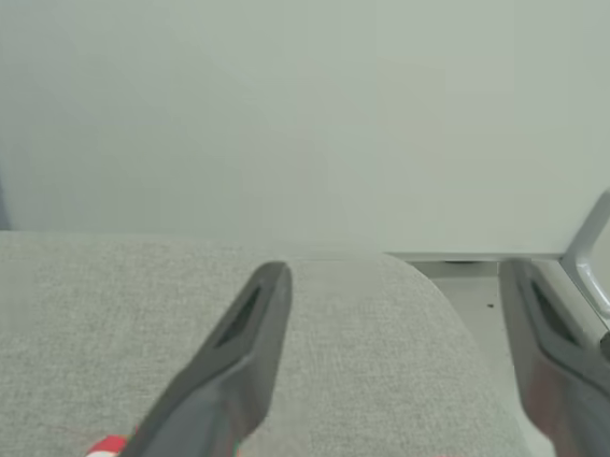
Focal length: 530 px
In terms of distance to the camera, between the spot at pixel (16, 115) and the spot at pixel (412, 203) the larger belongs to the spot at pixel (412, 203).
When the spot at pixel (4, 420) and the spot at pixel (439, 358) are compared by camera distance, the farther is the spot at pixel (439, 358).
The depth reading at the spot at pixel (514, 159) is 758 millimeters.
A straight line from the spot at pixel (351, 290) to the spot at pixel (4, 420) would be 216 millimeters long.
